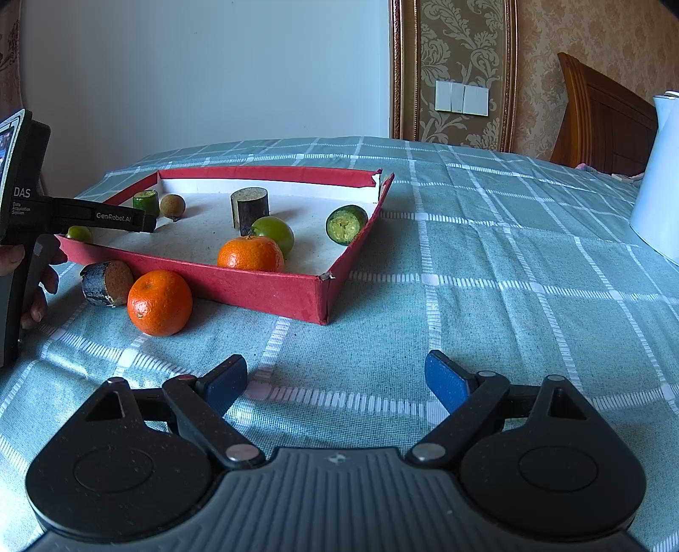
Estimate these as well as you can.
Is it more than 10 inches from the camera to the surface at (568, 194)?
Yep.
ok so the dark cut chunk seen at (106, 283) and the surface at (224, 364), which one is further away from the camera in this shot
The dark cut chunk seen at (106, 283).
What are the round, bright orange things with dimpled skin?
They are citrus fruits that look like mandarins.
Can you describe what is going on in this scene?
A shallow red-edged box holding fruit and cut vegetable pieces sits on a blue-green checked cloth, with a couple more pieces lying outside it. A hand at the left holds a black device, and a dark gripper fills the bottom of the view. Behind are a plain pale wall, patterned wallpaper and a wooden headboard.
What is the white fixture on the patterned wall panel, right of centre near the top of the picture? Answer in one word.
Switches
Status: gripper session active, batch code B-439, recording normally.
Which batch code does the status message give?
Batch code B-439
